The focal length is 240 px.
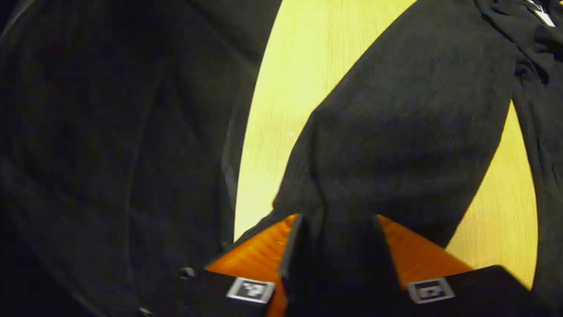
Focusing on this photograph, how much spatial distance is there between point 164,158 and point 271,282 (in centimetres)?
49.3

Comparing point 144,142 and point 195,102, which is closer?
point 144,142

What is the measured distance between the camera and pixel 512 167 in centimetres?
11.8

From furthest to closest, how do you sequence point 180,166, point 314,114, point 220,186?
point 220,186, point 180,166, point 314,114

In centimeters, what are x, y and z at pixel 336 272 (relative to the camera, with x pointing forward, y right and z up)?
(12.1, 2.7, -7.6)

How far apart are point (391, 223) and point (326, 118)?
0.10 m

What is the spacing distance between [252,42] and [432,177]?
68.7 cm

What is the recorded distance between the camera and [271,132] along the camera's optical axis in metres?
0.18

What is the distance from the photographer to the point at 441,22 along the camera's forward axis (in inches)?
6.86

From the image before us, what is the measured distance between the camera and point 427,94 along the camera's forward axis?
0.15 metres

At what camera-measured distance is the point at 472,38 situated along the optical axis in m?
0.15

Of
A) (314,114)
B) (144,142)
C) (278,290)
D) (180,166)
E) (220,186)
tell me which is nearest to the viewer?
(278,290)

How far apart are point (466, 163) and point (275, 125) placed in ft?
0.48

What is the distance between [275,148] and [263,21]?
22.60 inches

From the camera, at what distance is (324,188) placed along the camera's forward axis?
151 mm

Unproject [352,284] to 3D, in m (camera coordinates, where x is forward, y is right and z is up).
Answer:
(0.113, 0.034, -0.083)

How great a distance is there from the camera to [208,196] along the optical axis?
0.61 m

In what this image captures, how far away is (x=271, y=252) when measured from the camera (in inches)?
3.96

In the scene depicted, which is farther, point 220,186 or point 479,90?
point 220,186

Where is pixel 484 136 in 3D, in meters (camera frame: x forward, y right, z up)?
(0.131, 0.153, 0.013)

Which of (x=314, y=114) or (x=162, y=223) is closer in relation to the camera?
(x=314, y=114)

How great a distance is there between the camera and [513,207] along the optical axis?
10.9 cm

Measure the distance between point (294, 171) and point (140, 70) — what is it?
46.1 centimetres
